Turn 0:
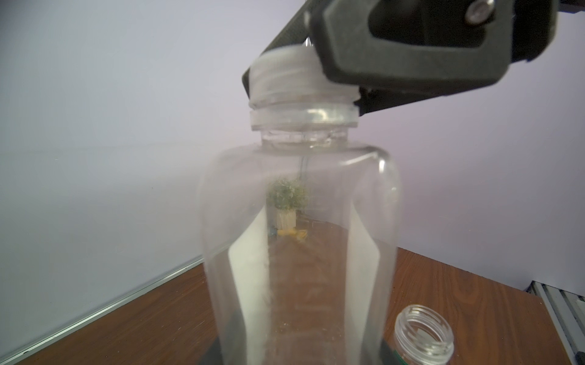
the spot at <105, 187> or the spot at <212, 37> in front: spot at <105, 187>
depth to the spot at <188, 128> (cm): 48
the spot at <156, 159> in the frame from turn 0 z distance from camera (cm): 44
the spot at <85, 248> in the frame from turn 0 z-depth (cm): 38
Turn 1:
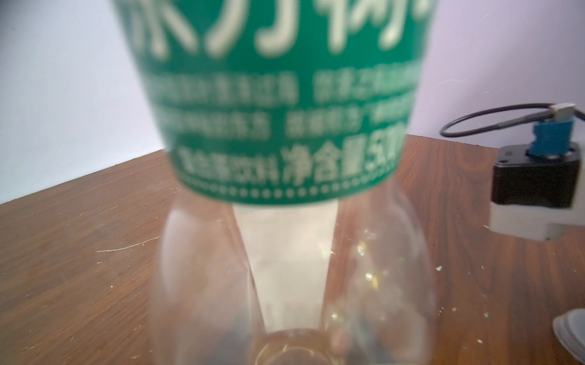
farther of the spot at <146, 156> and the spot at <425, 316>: spot at <146, 156>
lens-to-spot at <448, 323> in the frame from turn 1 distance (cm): 15
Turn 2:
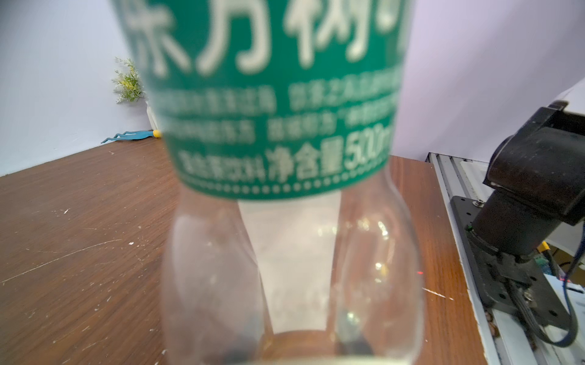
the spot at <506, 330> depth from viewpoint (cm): 19
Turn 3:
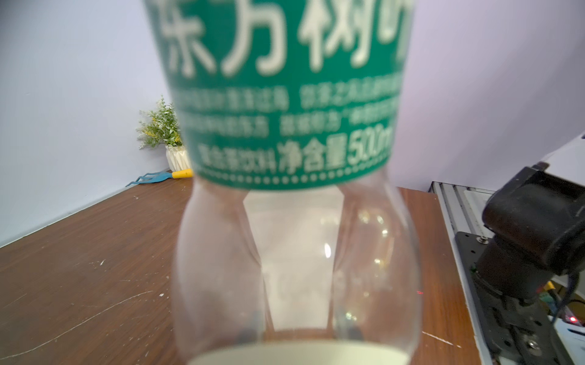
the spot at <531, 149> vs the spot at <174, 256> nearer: spot at <174, 256>
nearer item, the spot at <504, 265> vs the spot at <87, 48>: spot at <504, 265>
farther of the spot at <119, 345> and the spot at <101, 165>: spot at <101, 165>
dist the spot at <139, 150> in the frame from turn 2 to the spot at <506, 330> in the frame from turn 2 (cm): 63
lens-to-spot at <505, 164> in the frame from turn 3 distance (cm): 45
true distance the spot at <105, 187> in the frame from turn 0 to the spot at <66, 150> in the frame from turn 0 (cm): 8
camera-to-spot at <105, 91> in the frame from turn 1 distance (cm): 40
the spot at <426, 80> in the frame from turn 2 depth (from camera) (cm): 44
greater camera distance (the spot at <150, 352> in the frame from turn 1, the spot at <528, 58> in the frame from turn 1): spot at <528, 58> in the frame from turn 1
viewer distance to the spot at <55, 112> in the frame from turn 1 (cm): 35
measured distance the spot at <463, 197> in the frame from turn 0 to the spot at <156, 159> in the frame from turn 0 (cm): 77
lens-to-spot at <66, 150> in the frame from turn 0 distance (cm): 34
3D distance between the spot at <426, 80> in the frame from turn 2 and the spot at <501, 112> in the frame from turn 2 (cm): 16
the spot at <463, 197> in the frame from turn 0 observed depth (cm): 55
